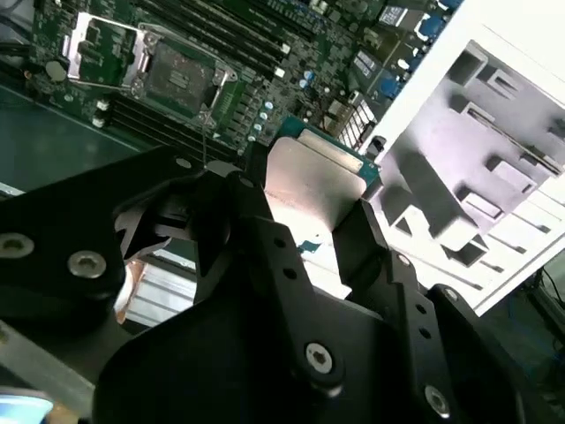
Need depth of the spot at pixel (311, 368) from the camera. In centimeters, please.
6.1 centimeters.
Could you tell me how far apart the spot at pixel (423, 378) and the spot at pixel (58, 20) really are? In centimeters, please.
41.3 centimeters.
How much more distant from the viewpoint is the spot at pixel (387, 178) than the spot at pixel (58, 20)? In centimeters, please.
8.6 centimeters.
